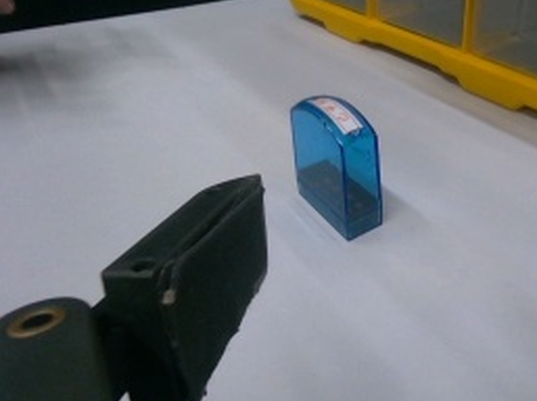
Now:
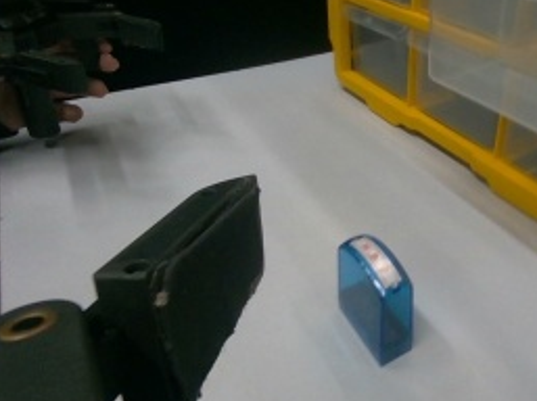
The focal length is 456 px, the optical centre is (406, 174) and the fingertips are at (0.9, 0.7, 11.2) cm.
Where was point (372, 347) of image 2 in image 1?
[338, 224]
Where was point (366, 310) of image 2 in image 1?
[328, 187]
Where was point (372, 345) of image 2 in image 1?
[337, 222]
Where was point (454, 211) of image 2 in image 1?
[423, 108]
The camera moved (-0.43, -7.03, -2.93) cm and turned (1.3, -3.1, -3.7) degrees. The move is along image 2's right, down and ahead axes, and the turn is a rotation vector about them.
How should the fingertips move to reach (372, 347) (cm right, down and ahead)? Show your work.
In image 1: (338, 224)
Lens distortion: small
Corrected for the turn = (338, 224) rotated by (-1.3, 3.1, 3.7) degrees = (359, 230)
Disparity in y = 230 - 347 = -117 px
Pixels from centre = 230 - 174 = 56 px
Depth = (focal length * move down - pixels from centre * move ahead) / disparity = (456 * (-7.03) - 56 * (-2.93)) / (-117) = (-3205.68 - (-164.08)) / (-117) = -3041.6 / (-117) = 26.0 cm
Right of the camera = (x - centre x) * depth / focal length = (372 - 406) * 26.0 / 456 = -1.9 cm
Down from the camera = (y - centre y) * depth / focal length = (347 - 174) * 26.0 / 456 = 9.9 cm
Offset = (right, down, depth) - fingertips = (-1.9, 9.9, 26.0) - (0.9, 0.7, 11.2) = (-2.8, 9.2, 14.8) cm
If I closed now, would that point be between the fingertips? no
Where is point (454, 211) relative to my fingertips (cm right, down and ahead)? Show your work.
In image 1: (423, 108)
Lens distortion: small
Corrected for the turn = (423, 108) rotated by (-1.3, 3.1, 3.7) degrees = (452, 120)
Disparity in y = 120 - 211 = -91 px
Pixels from centre = 120 - 174 = -54 px
Depth = (focal length * move down - pixels from centre * move ahead) / disparity = (456 * (-7.03) - (-54) * (-2.93)) / (-91) = (-3205.68 - 158.22) / (-91) = -3363.9 / (-91) = 37.0 cm
Right of the camera = (x - centre x) * depth / focal length = (454 - 406) * 37.0 / 456 = 3.9 cm
Down from the camera = (y - centre y) * depth / focal length = (211 - 174) * 37.0 / 456 = 3.0 cm
Offset = (right, down, depth) - fingertips = (3.9, 3.0, 37.0) - (0.9, 0.7, 11.2) = (3.0, 2.3, 25.8) cm
If I closed now, would that point be between the fingertips? no
